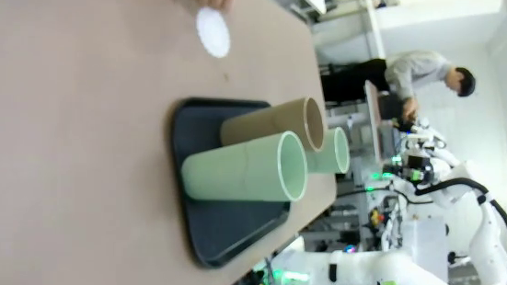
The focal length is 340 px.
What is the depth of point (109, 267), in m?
0.346
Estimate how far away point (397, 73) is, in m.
2.208
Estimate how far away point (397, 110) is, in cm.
228.7
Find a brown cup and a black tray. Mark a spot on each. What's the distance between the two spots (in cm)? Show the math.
Brown cup: pixel (298, 117), depth ≈ 47.9 cm
Black tray: pixel (223, 228), depth ≈ 54.4 cm
Gap across the image ≈ 20.7 cm
Depth gap = 54.4 - 47.9 = 6.5 cm
Distance = sqrt(gap across the image^2 + depth gap^2) = sqrt(20.7^2 + 6.5^2) = 21.7 cm
